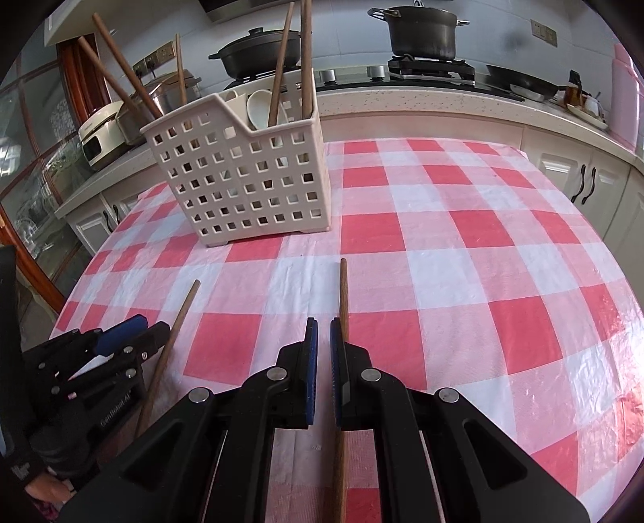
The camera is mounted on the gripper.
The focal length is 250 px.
I need to know which of the stove @ (429, 69) and the red-and-white checked tablecloth @ (462, 250) is farther from the camera.
(A) the stove
(B) the red-and-white checked tablecloth
Answer: (A) the stove
I need to know which of the spot at pixel (225, 303) and the kitchen counter @ (442, 100) is farther from the camera.
(A) the spot at pixel (225, 303)
(B) the kitchen counter @ (442, 100)
Answer: (B) the kitchen counter @ (442, 100)
I need to know which of the spot at pixel (452, 182) and the spot at pixel (481, 81) is farther from the camera.
(A) the spot at pixel (481, 81)
(B) the spot at pixel (452, 182)
Answer: (A) the spot at pixel (481, 81)
I need to know which of the spot at pixel (302, 293) and the spot at pixel (140, 259) is farther from the camera.
(A) the spot at pixel (302, 293)
(B) the spot at pixel (140, 259)
Answer: (B) the spot at pixel (140, 259)
I need to know which of the spot at pixel (285, 364) and the spot at pixel (208, 245) is farther from the camera.
(A) the spot at pixel (285, 364)
(B) the spot at pixel (208, 245)
Answer: (B) the spot at pixel (208, 245)
